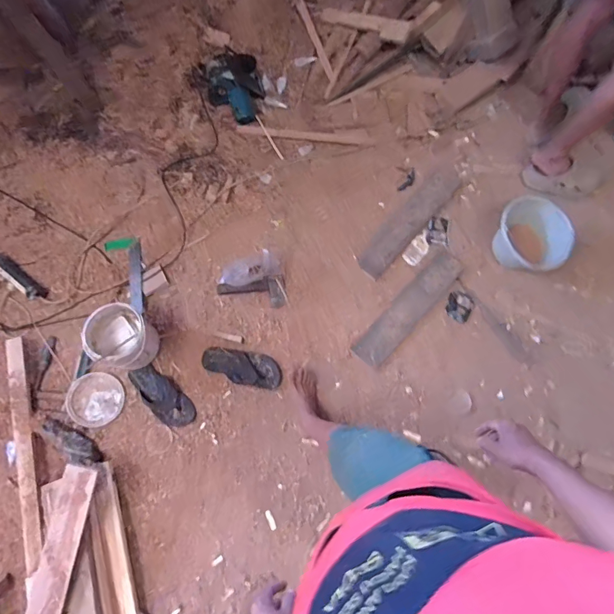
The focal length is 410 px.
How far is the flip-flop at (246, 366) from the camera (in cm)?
142.2
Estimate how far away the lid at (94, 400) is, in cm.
140.2
